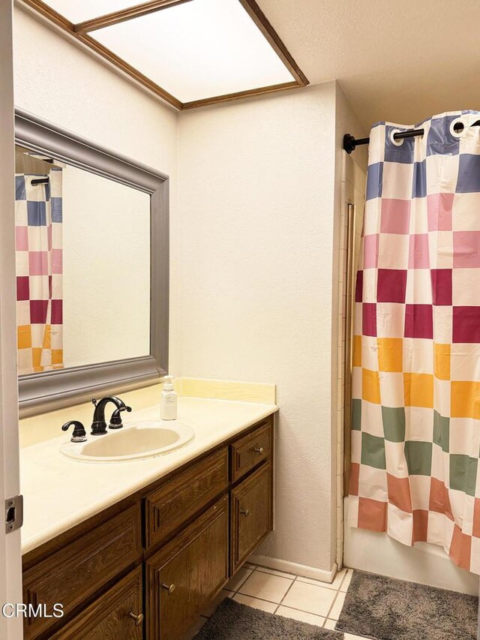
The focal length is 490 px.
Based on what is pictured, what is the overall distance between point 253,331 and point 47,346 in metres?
1.02

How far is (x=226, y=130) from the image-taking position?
8.08ft

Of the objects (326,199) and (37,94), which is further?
(326,199)

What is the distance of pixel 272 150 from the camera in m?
2.38

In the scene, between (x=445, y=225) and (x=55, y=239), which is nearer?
(x=55, y=239)

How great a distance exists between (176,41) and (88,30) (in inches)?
13.2

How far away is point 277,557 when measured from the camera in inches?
95.7

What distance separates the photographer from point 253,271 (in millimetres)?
2428

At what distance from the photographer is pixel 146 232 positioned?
7.56ft

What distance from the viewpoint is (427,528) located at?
230 centimetres

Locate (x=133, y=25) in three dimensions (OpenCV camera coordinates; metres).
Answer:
(-0.39, -1.08, 1.80)

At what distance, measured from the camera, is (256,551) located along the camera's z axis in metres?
2.48

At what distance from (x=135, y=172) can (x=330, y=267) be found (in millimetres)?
982

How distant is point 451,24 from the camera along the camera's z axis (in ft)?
5.80

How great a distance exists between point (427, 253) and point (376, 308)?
0.34m

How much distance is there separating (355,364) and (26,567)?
179 centimetres

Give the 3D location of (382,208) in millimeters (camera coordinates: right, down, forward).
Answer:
(678, -530, 2330)

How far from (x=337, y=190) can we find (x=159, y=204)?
0.86 m

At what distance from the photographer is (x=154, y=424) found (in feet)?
6.53

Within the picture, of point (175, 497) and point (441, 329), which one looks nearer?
point (175, 497)

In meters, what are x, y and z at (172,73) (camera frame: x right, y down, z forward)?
(-0.30, -1.09, 2.16)
